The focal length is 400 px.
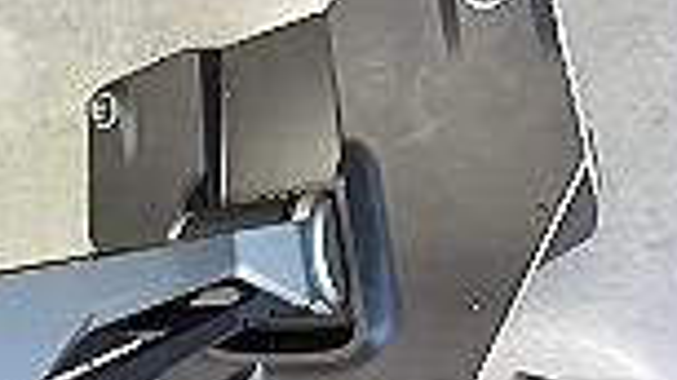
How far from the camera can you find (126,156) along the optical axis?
0.576 meters

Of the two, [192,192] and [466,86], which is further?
[192,192]

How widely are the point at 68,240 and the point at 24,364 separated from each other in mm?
1028

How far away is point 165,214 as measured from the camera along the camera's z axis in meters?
0.535

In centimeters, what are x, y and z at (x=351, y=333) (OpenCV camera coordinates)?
(1.3, 14.6, 40.2)

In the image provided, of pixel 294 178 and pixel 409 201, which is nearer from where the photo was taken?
pixel 409 201

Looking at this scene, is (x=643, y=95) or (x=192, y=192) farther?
(x=643, y=95)

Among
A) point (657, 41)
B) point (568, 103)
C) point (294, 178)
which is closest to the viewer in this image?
point (568, 103)

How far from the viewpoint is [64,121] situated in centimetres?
100.4

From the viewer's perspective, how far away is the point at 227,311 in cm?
29.1

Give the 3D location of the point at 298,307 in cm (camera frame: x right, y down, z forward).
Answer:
(-3.5, 10.2, 34.4)

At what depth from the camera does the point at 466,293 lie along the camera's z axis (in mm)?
373

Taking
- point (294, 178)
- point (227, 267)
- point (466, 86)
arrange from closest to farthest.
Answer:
point (227, 267) < point (466, 86) < point (294, 178)

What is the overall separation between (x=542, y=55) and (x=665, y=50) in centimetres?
33.8

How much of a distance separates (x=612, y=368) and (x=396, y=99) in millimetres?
534

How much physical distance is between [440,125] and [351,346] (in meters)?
0.235

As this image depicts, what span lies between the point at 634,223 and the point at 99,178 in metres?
0.794

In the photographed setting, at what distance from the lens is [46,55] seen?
1.024 meters

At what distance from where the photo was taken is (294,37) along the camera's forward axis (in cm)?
54.6

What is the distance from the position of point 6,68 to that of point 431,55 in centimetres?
122.1

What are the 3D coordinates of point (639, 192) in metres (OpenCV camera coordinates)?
(0.435, 0.003, 0.587)

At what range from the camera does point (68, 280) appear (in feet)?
0.572

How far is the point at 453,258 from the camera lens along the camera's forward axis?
0.382 metres
